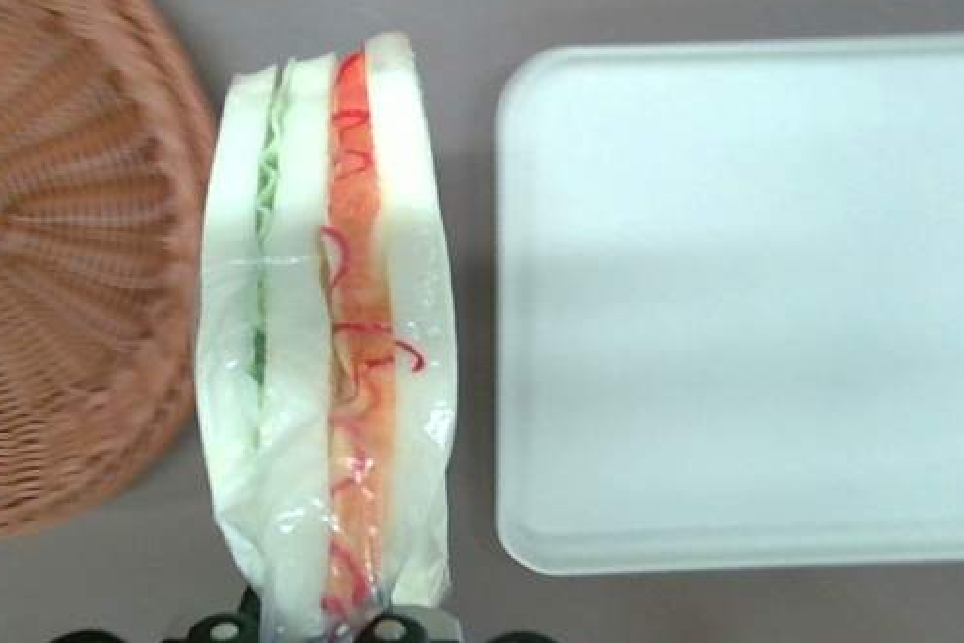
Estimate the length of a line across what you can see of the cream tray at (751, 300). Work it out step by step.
Actual size ≈ 27.2 cm
Opposite edges: (749, 43), (749, 568)
Apparent size = 568 - 43 = 525 px
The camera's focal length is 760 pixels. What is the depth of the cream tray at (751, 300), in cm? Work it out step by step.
Depth = focal length × actual size / apparent size = 760 × 27.2 / 525 = 39.4 cm
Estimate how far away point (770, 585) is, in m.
0.419
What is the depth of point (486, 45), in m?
0.345
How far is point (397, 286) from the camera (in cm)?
14.6
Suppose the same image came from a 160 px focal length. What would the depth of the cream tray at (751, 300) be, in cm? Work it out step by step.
Depth = focal length × actual size / apparent size = 160 × 27.2 / 525 = 8.3 cm
